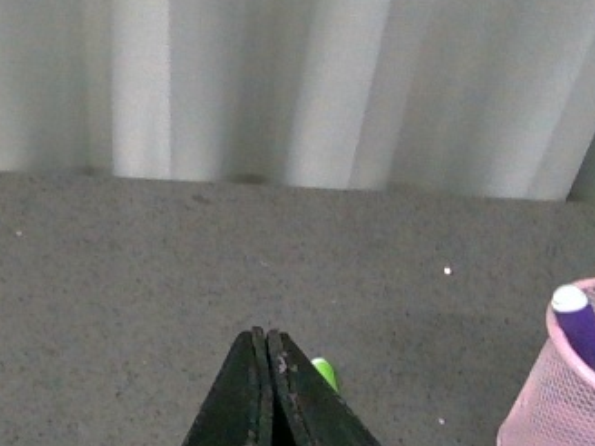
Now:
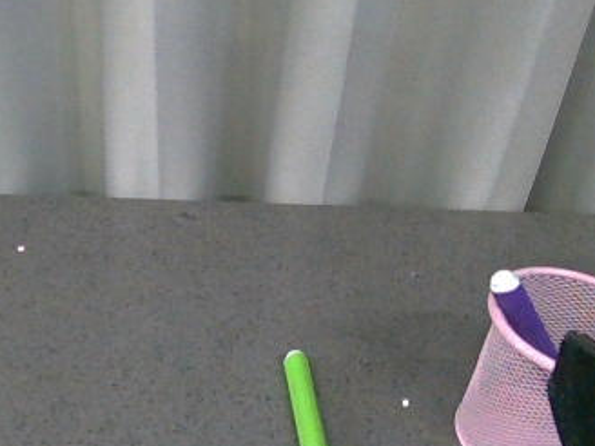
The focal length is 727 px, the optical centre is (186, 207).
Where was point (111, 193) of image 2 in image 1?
[118, 171]
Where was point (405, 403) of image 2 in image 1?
[440, 421]
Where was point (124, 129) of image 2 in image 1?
[133, 104]
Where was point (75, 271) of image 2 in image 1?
[77, 260]
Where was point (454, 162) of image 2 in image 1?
[493, 146]
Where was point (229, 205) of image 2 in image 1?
[246, 188]
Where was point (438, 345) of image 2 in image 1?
[476, 353]
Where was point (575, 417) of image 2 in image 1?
on the gripper
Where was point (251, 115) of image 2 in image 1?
[272, 90]
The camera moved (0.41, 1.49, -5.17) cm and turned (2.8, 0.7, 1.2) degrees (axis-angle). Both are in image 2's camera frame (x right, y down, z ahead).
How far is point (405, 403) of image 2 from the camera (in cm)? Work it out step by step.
Same point in image 1: (440, 421)
Lens distortion: small
Without the rotation = (440, 421) rotated by (-2.8, -0.7, -1.2) degrees = (439, 454)
Parallax in y = 454 - 403 = 51 px
Pixels from centre = 454 - 207 = 247 px
Depth = (focal length * move down - pixels from centre * move ahead) / parallax = (727 * 1.49 - 247 * (-5.17)) / 51 = (1083.23 - (-1276.99)) / 51 = 2360.22 / 51 = 46.3 cm
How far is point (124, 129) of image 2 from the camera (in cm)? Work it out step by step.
Same point in image 1: (133, 104)
Lens distortion: small
Without the rotation = (133, 104) rotated by (-2.8, -0.7, -1.2) degrees = (123, 141)
Parallax in y = 141 - 129 = 12 px
Pixels from centre = 141 - 207 = -66 px
Depth = (focal length * move down - pixels from centre * move ahead) / parallax = (727 * 1.49 - (-66) * (-5.17)) / 12 = (1083.23 - 341.22) / 12 = 742.01 / 12 = 61.8 cm
